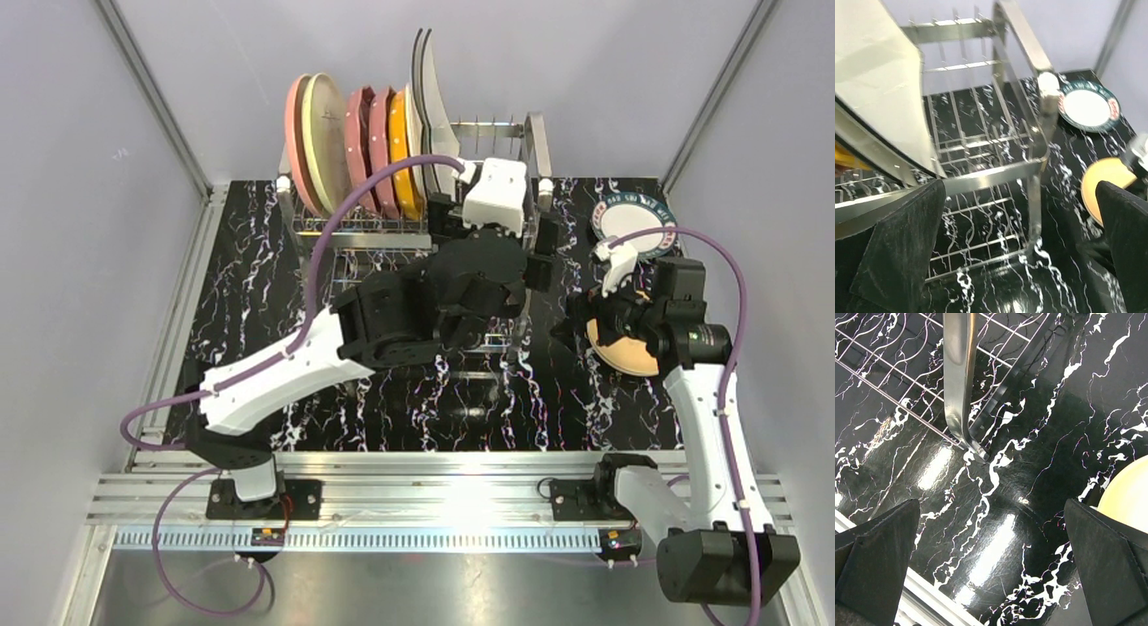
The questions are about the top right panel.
(1) Distance from the end of the fingers to the white plate at pixel column 865, row 79, please. Roughly is fine.
Solution: 6 inches.
